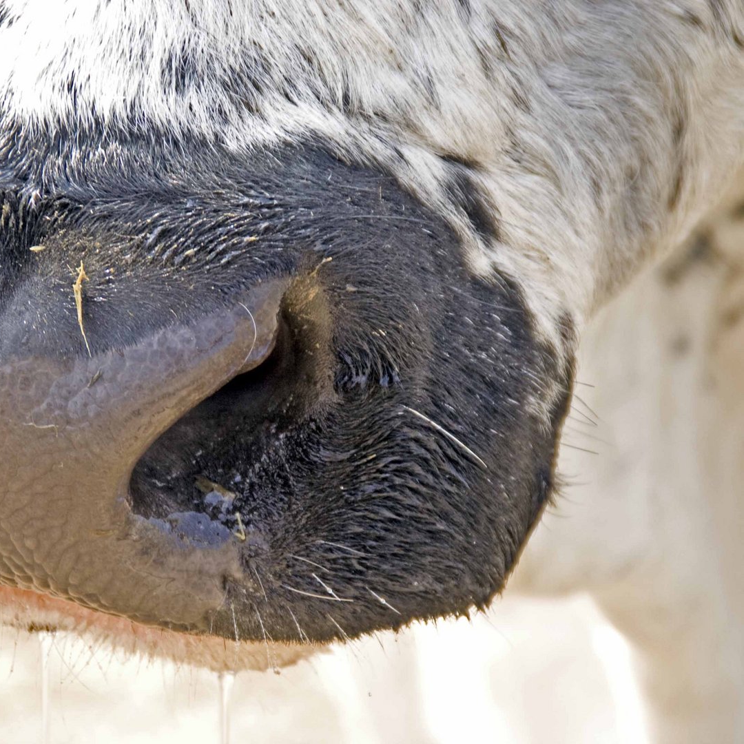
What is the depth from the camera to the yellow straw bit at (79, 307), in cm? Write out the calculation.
Edge pixels: (83, 261), (86, 348)
Real span across the line of sight ≈ 1.9 cm
Span in pixels = sqrt((86 - 83)^2 + (348 - 261)^2) = 87 px
Focal length ≈ 10100 px
Distance = focal length * real span / span in pixels = 10100 * 1.9 / 87 = 220.6 cm
